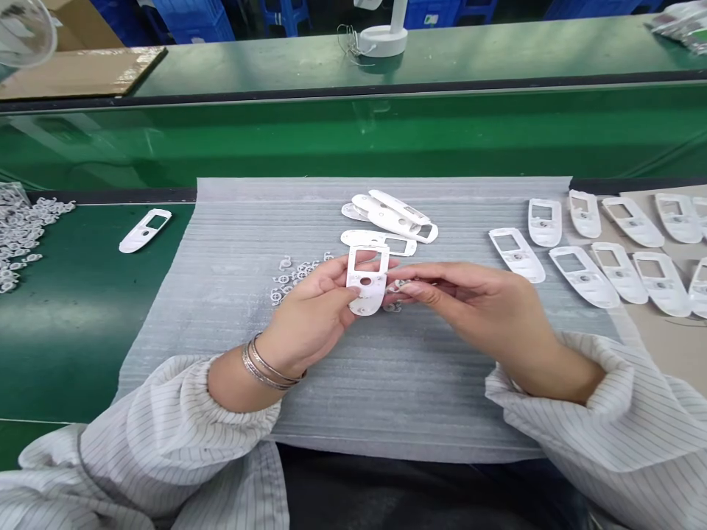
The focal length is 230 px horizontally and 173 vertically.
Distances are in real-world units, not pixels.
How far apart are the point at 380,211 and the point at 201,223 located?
252mm

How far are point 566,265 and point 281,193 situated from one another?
385mm

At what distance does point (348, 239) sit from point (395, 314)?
133mm

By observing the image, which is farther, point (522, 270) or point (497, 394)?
point (522, 270)

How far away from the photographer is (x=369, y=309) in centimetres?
22.6

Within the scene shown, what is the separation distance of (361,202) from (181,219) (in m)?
0.260

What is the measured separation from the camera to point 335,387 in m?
0.229

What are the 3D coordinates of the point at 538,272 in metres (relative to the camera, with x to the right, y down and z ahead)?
(0.210, 0.011, 0.285)

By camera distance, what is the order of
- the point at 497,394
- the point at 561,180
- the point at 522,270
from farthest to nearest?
the point at 561,180 → the point at 522,270 → the point at 497,394

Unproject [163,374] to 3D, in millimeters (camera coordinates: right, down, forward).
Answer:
(-150, 116, 170)

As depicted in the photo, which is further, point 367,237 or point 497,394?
point 367,237

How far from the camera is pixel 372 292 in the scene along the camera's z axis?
226 mm

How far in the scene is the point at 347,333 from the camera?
254 mm

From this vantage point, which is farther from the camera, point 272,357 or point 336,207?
point 336,207

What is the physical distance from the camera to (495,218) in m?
0.324

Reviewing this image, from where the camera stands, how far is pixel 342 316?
0.706ft

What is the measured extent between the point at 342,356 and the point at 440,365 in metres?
0.098

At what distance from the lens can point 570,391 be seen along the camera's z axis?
0.534 feet

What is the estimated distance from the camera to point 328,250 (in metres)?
0.296

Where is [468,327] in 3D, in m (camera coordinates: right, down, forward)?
(0.078, 0.057, 0.168)

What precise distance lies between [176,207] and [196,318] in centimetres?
22.0

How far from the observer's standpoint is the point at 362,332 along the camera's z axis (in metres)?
0.254

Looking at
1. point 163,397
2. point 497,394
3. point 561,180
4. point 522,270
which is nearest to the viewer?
point 163,397
